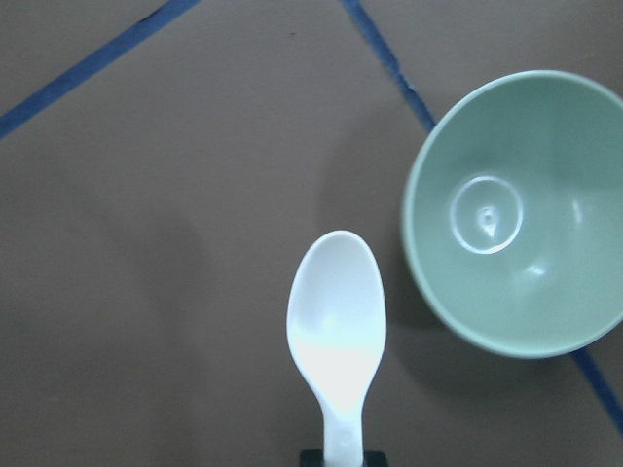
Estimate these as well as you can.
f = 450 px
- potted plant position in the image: Not in view
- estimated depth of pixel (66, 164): 24.6 cm
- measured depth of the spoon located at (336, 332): 15.4 cm
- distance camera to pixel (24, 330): 24.5 cm
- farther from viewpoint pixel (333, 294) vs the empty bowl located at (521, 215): The empty bowl located at (521, 215)
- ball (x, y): Not visible
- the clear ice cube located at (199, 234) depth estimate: No clear ice cube visible
